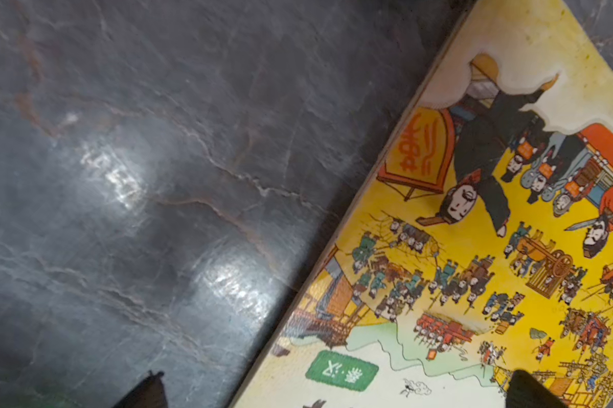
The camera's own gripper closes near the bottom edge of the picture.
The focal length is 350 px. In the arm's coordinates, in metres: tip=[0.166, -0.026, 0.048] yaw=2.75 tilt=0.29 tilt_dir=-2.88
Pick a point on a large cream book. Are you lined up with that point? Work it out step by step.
Large cream book: pixel (529, 239)
Spot straight below the gripper: (309, 308)
Offset right in the picture ≈ 0.096 m
Offset up in the picture ≈ 0.017 m
Picture right, in the arm's axes = (cos(yaw), sin(yaw)) = (cos(2.75), sin(2.75)) = (-0.924, 0.382)
Picture up, in the arm's axes = (-sin(yaw), cos(yaw)) = (-0.382, -0.924)
Move = offset right · picture right + offset up · picture up = 0.096 · (-0.924, 0.382) + 0.017 · (-0.382, -0.924) = (-0.095, 0.021) m
Goal = tip + move = (0.166, -0.026) + (-0.095, 0.021) = (0.071, -0.005) m
Distance to move = √((-0.095)² + 0.021²) = 0.097 m
Lined up (within 0.02 m)? 0.097 ≥ 0.02, so no
